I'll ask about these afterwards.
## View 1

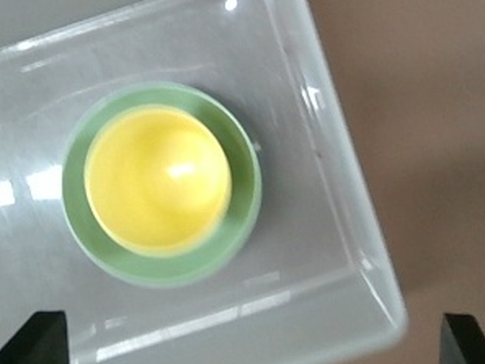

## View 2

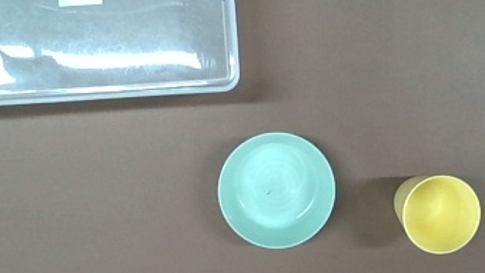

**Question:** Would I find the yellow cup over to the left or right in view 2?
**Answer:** Right

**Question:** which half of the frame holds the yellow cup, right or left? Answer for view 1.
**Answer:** Left

